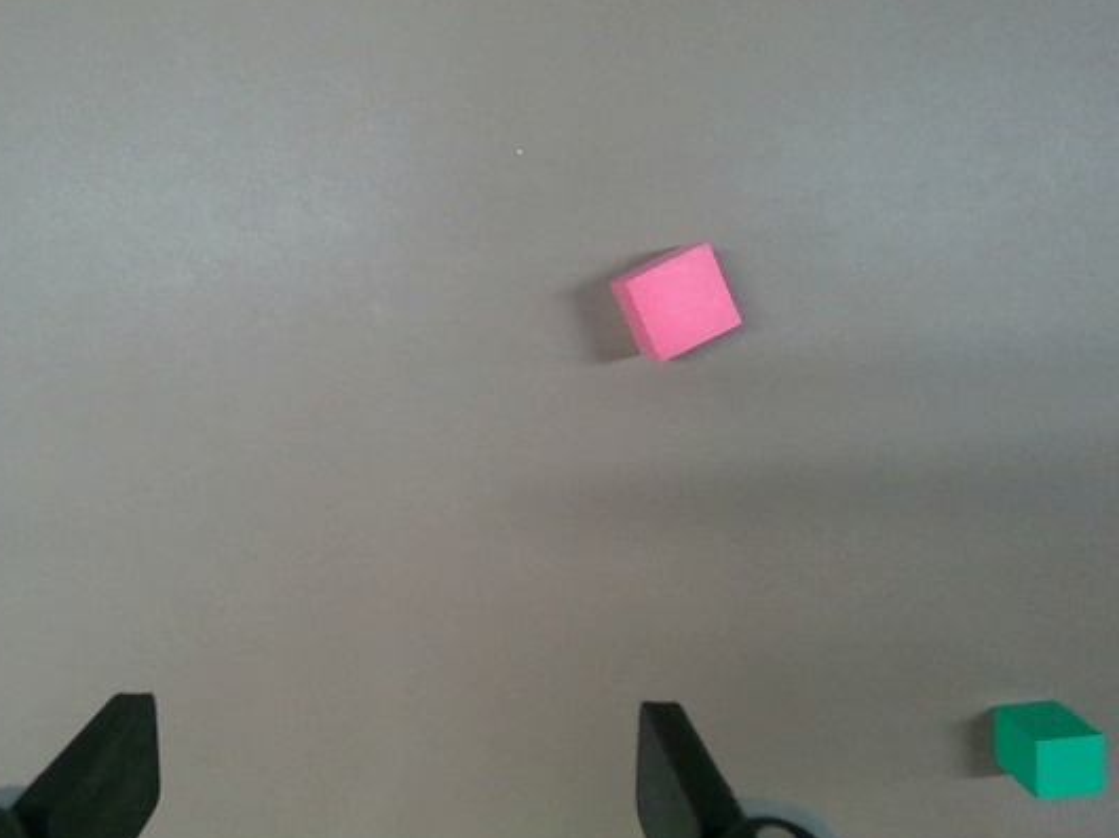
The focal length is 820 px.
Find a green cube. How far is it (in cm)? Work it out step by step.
Position in the image: (1046, 746)
Edges: (1050, 701), (1050, 796)
Size in the image = 796 - 701 = 95 px
Real size ≈ 7.1 cm
Distance = focal length · real size / size in the image = 820 · 7.1 / 95 = 61.3 cm
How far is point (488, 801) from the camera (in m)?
0.677
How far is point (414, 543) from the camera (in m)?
0.637
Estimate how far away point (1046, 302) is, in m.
0.591
